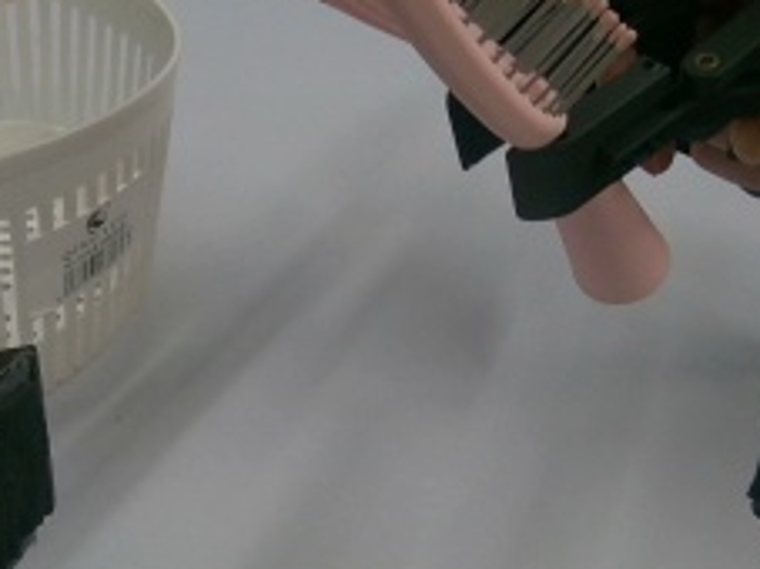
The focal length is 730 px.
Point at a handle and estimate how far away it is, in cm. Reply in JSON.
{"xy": [617, 249], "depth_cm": 21.5}
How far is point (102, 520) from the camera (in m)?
0.220
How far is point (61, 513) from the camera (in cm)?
21.8
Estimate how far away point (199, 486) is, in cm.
23.6
